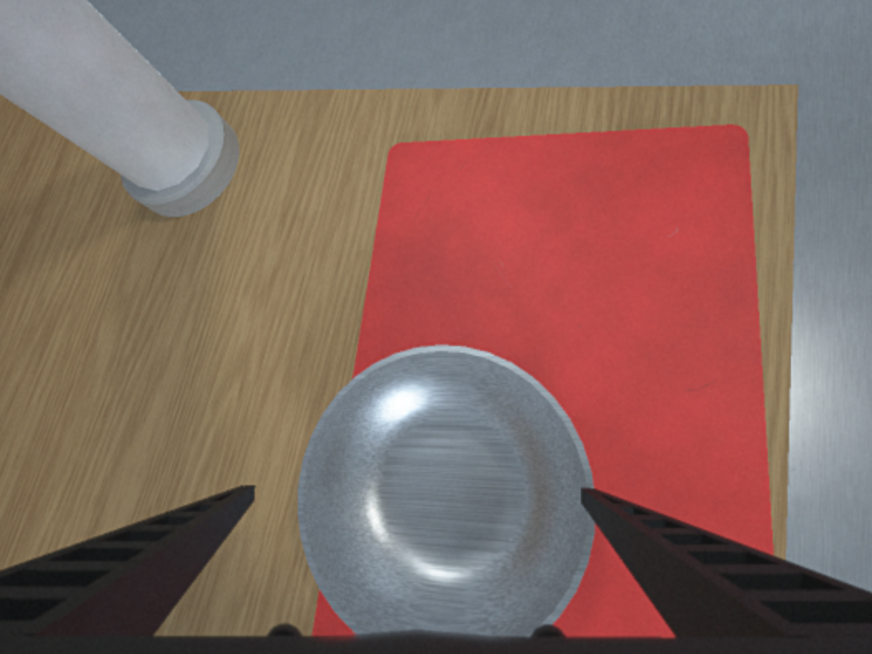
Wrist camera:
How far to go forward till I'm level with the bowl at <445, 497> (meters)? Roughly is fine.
~0.10 m.
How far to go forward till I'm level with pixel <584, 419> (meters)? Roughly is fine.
~0.10 m.
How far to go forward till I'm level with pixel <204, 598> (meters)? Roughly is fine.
~0.12 m.
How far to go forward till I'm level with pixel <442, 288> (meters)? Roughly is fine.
~0.14 m.
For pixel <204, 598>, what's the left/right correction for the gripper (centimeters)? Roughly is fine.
Left: 12 cm.
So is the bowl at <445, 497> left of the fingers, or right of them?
Right.
